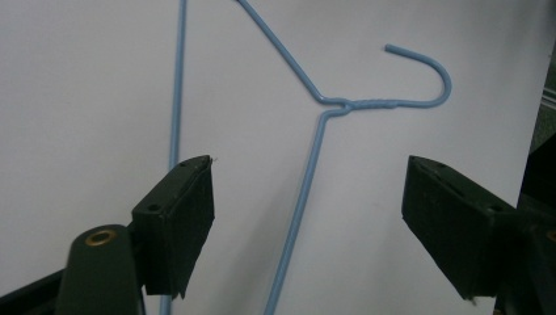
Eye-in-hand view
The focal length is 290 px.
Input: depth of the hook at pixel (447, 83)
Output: 8.1 in
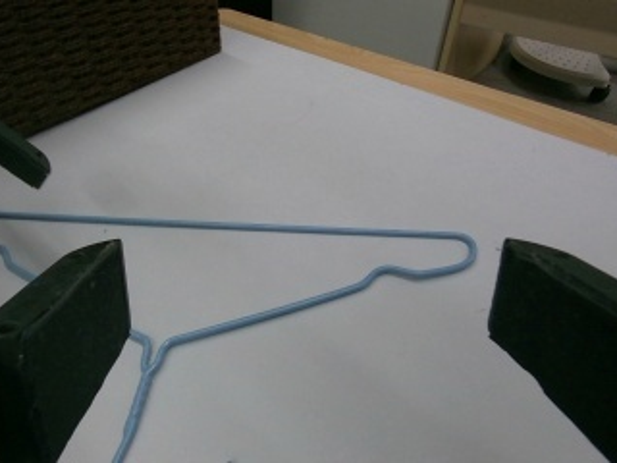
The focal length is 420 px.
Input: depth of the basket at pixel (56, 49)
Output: 14.1 in
